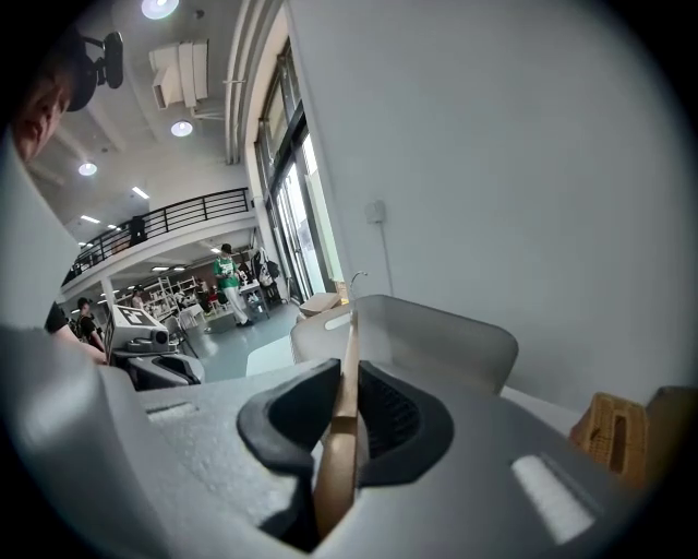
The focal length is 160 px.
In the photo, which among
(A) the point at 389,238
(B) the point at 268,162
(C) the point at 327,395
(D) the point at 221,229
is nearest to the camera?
(C) the point at 327,395

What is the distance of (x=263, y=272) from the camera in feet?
12.643

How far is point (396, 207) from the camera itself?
0.601 metres

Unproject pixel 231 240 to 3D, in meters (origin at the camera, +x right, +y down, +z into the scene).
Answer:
(-3.774, -1.194, 4.563)

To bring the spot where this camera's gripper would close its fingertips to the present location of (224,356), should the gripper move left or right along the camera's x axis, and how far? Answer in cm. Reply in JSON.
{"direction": "left", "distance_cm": 205.3}

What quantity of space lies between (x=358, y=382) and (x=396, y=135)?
28.26 inches

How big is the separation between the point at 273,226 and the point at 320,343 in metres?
4.388

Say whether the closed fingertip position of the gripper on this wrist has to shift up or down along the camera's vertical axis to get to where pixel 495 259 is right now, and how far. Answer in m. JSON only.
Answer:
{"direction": "up", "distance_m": 0.105}

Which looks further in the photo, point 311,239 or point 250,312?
point 250,312

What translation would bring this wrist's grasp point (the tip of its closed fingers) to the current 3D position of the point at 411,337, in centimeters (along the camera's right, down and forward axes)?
(15.6, 9.0, 26.0)

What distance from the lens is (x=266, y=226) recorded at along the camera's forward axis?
405.8 centimetres

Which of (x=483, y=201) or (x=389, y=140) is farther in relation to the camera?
(x=389, y=140)

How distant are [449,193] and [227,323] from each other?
4671 mm

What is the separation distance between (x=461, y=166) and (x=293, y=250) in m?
2.876

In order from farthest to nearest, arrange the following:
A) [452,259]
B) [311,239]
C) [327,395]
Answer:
[311,239], [452,259], [327,395]

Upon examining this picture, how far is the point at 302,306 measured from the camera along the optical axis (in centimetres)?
115.3

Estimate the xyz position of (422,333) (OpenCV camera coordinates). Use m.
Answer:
(0.160, 0.122, 0.333)

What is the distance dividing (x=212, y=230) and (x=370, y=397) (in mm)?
5964

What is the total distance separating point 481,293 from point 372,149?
0.682 metres

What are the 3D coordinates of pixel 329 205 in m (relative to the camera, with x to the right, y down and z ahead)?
(-0.116, -0.429, 0.928)

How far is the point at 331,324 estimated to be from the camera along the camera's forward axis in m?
0.416

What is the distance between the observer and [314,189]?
1.773 meters

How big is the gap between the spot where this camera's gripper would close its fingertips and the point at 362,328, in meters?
0.359

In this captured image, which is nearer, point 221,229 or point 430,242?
point 430,242

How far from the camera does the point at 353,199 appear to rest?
0.776 metres

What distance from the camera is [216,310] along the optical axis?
4.155 meters

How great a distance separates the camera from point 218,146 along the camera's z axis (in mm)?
3527
